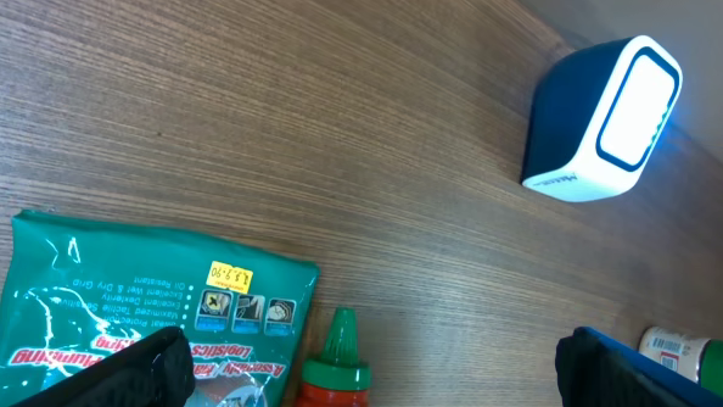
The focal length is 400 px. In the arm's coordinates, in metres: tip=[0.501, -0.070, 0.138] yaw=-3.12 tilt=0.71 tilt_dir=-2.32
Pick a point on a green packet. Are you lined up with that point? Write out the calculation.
Green packet: pixel (110, 282)
Spot straight below the gripper: (250, 276)
Gap right in the image ≈ -0.062 m
Gap up in the image ≈ 0.000 m
Image right, in the arm's axes = (cos(yaw), sin(yaw)) = (cos(-3.12), sin(-3.12)) = (-1.000, -0.022)
Image up, in the arm's axes = (-sin(yaw), cos(yaw)) = (0.022, -1.000)
Move = gap right * image right + gap up * image up = -0.062 * (-1.000, -0.022) + 0.000 * (0.022, -1.000) = (0.062, 0.001) m
New position = tip + move = (0.501, -0.070) + (0.062, 0.001) = (0.563, -0.069) m
Length of the move = sqrt(0.062^2 + 0.001^2) = 0.062 m
Lined up (within 0.02 m)? 0.062 >= 0.02, so no
